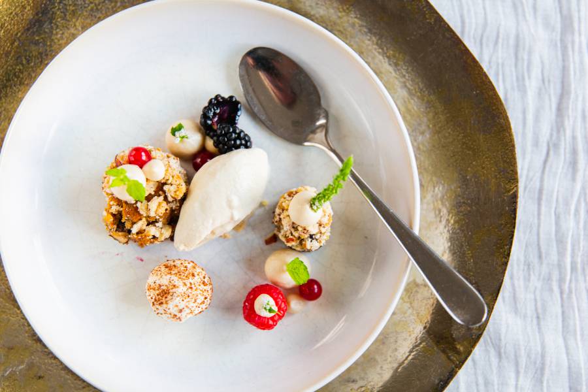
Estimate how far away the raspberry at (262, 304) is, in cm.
42.9
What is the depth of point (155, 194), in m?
0.422
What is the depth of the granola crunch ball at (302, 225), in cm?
42.9
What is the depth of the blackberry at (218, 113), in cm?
43.8
